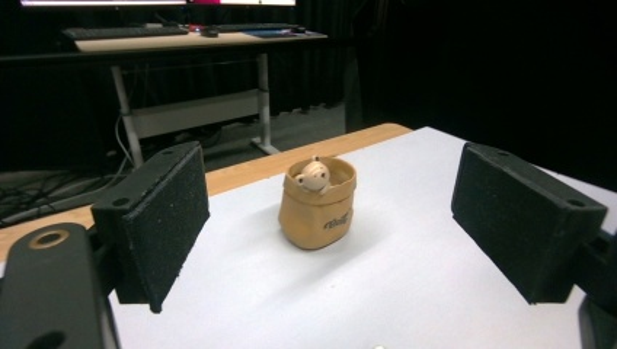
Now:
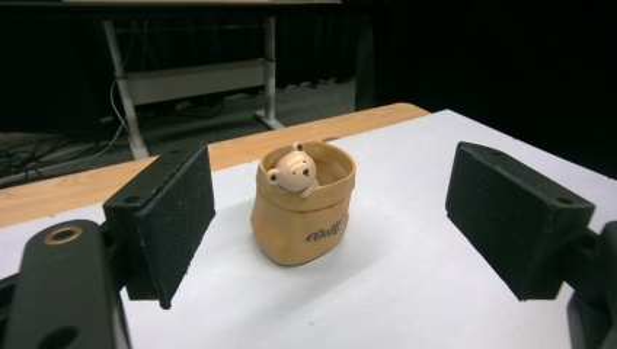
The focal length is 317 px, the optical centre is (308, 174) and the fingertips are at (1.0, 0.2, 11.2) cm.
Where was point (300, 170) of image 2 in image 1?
[319, 174]
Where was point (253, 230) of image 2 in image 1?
[281, 226]
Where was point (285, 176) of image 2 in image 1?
[309, 179]
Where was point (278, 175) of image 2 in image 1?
[304, 178]
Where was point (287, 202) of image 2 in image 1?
[309, 199]
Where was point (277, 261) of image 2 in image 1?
[302, 246]
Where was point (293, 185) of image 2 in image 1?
[314, 185]
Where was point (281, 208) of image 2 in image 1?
[305, 204]
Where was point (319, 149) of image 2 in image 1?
[327, 161]
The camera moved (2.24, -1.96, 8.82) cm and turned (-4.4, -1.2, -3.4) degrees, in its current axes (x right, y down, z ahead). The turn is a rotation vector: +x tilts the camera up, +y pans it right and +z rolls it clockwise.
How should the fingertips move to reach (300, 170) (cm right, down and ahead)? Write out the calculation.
Same point in image 1: (319, 174)
Lens distortion: small
Without the rotation = (319, 174) rotated by (4.4, 1.2, 3.4) degrees = (326, 150)
Parallax in x = 326 - 300 = 26 px
Pixels from centre = 326 - 308 = 18 px
Depth = (focal length * move right - pixels from centre * move ahead) / parallax = (317 * 2.24 - 18 * 8.82) / 26 = (710.08 - 158.76) / 26 = 551.32 / 26 = 21.2 cm
Right of the camera = (x - centre x) * depth / focal length = (300 - 308) * 21.2 / 317 = -0.5 cm
Down from the camera = (y - centre y) * depth / focal length = (170 - 174) * 21.2 / 317 = -0.3 cm
Offset = (right, down, depth) - fingertips = (-0.5, -0.3, 21.2) - (1.0, 0.2, 11.2) = (-1.5, -0.5, 10.0) cm
Would the fingertips close on that exact spot? no
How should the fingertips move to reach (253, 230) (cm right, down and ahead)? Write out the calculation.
Same point in image 1: (281, 226)
Lens distortion: small
Without the rotation = (281, 226) rotated by (4.4, 1.2, 3.4) degrees = (286, 200)
Parallax in x = 286 - 253 = 33 px
Pixels from centre = 286 - 308 = -22 px
Depth = (focal length * move right - pixels from centre * move ahead) / parallax = (317 * 2.24 - (-22) * 8.82) / 33 = (710.08 - (-194.04)) / 33 = 904.12 / 33 = 27.4 cm
Right of the camera = (x - centre x) * depth / focal length = (253 - 308) * 27.4 / 317 = -4.8 cm
Down from the camera = (y - centre y) * depth / focal length = (230 - 174) * 27.4 / 317 = 4.8 cm
Offset = (right, down, depth) - fingertips = (-4.8, 4.8, 27.4) - (1.0, 0.2, 11.2) = (-5.8, 4.6, 16.2) cm
Would the fingertips close on that exact spot? no
